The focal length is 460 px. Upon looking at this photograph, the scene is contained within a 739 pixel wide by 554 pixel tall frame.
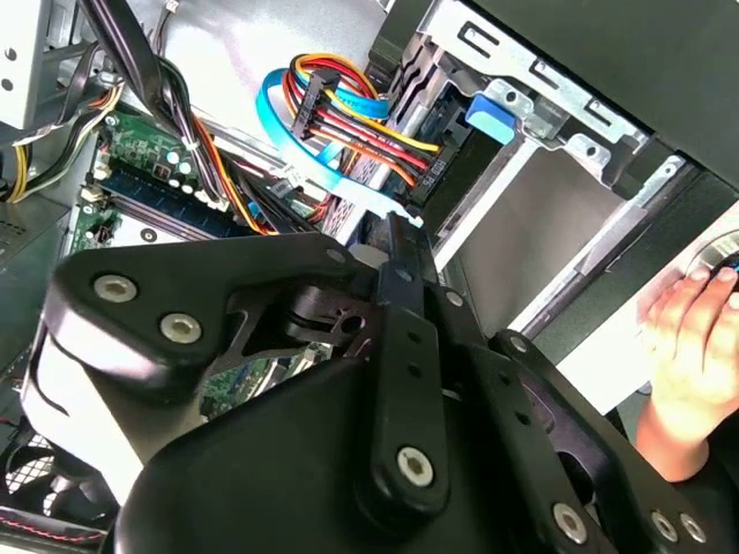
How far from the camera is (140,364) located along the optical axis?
6.6 centimetres

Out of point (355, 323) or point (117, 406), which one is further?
point (355, 323)

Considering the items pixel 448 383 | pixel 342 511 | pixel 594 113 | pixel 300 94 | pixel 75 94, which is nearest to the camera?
pixel 342 511

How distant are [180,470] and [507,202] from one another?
264 mm

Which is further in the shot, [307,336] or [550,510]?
[307,336]

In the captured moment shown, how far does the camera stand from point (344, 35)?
278 millimetres

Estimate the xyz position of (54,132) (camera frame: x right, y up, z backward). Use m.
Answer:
(-0.210, 0.096, -0.303)

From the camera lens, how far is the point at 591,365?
1.427 ft

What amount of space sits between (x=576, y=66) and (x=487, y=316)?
149 mm

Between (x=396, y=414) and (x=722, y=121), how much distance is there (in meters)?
0.140

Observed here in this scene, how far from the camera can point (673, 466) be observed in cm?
49.5

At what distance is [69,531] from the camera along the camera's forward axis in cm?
29.8

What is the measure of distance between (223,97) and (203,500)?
294 millimetres

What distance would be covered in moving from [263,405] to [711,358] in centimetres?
39.2

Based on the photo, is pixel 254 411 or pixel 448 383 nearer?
pixel 254 411

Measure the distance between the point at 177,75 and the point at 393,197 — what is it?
14.1 centimetres

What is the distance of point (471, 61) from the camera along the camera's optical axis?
5.22 inches

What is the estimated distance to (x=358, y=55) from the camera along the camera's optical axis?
11.19 inches

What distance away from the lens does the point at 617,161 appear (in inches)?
6.07

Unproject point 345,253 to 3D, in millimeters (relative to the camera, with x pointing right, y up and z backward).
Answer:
(-6, 5, -118)

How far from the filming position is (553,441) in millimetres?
106

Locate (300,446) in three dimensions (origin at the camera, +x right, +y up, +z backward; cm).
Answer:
(-1.0, -2.6, -6.8)

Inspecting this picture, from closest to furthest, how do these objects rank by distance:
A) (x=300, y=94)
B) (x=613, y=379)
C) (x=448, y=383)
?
(x=448, y=383), (x=300, y=94), (x=613, y=379)
